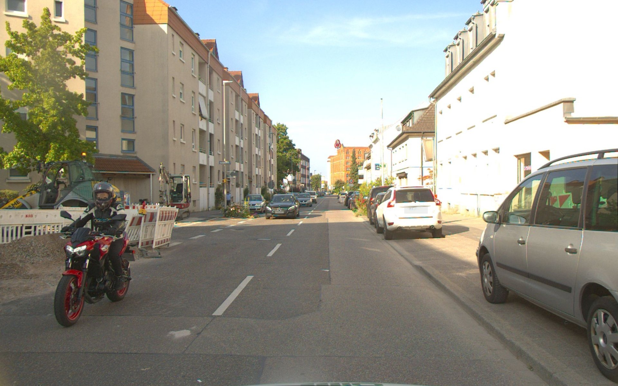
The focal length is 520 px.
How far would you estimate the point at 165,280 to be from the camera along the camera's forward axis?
8.92 m

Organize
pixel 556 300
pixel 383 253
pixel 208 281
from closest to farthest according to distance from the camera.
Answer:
pixel 556 300
pixel 208 281
pixel 383 253

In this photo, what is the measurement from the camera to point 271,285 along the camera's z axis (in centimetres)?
846

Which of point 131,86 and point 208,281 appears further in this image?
point 131,86

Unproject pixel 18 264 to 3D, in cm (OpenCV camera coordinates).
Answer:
(-563, 135, 990)

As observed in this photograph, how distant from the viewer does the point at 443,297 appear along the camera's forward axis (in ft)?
25.1

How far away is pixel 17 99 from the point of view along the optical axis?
2721 cm

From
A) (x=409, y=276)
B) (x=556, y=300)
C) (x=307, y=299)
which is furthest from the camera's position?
(x=409, y=276)

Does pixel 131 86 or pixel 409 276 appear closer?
pixel 409 276

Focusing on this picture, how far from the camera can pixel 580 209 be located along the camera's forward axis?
461cm

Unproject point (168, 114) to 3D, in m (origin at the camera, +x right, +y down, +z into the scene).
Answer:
(-9.49, -4.70, 33.92)

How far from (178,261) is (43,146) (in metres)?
16.4

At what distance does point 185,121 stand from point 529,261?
34.7 meters

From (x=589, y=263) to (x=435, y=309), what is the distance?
281 cm

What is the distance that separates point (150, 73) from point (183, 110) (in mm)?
4044

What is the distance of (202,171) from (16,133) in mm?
18259

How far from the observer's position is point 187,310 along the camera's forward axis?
21.8 ft

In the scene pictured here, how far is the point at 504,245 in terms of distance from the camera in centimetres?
616

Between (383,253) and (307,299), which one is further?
(383,253)

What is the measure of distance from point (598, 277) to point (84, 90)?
1158 inches

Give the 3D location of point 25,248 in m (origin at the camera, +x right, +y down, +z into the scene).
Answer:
(-6.50, 1.25, 11.71)

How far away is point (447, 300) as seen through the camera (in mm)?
7465

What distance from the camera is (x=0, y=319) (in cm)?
624
